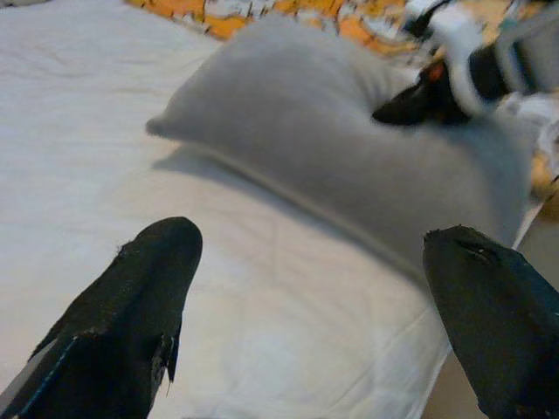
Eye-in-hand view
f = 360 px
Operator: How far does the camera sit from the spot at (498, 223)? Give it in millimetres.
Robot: About 331mm.
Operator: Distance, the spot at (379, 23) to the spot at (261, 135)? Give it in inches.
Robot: About 21.1in.
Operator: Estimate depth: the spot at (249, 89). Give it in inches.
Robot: About 14.7in.
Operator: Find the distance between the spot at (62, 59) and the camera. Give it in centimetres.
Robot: About 65.5cm.
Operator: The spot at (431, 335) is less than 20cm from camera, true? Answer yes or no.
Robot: No.
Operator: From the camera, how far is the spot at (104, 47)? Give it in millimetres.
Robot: About 709mm.
